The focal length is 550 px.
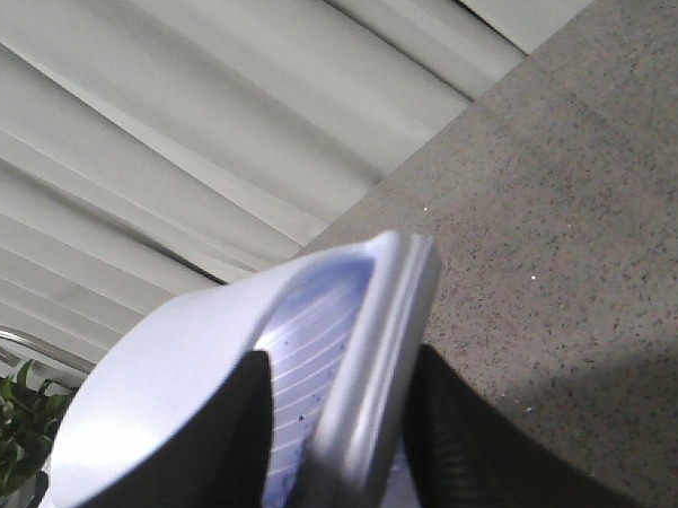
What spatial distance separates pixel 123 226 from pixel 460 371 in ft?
2.537

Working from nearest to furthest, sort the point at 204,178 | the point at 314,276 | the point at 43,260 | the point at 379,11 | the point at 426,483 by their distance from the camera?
the point at 426,483 < the point at 314,276 < the point at 379,11 < the point at 204,178 < the point at 43,260

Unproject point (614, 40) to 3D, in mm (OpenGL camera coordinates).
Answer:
(209, 162, -419)

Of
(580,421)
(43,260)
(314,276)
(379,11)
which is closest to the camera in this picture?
(314,276)

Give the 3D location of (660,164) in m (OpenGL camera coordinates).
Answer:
(0.183, 0.051, -0.317)

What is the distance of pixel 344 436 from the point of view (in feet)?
0.305

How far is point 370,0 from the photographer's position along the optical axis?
0.536 m

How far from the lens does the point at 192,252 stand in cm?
96.3

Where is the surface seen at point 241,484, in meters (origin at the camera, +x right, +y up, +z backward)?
(-0.014, -0.032, -0.079)

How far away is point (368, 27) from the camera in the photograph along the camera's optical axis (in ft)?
1.864

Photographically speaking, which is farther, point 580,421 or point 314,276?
point 580,421

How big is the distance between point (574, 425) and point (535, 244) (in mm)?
135

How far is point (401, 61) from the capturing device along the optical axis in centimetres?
57.9

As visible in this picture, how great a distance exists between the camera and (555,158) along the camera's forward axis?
1.334ft

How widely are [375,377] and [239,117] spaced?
632mm

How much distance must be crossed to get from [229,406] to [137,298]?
1.097 metres

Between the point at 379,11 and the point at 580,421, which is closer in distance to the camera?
the point at 580,421

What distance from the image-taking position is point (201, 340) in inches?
6.95

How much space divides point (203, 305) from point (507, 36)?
1.461 ft

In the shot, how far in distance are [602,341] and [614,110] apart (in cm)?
17.5

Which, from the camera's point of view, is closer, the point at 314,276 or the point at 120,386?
the point at 314,276

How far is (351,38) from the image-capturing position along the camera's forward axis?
56.9 centimetres

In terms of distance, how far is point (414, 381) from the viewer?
3.95 inches
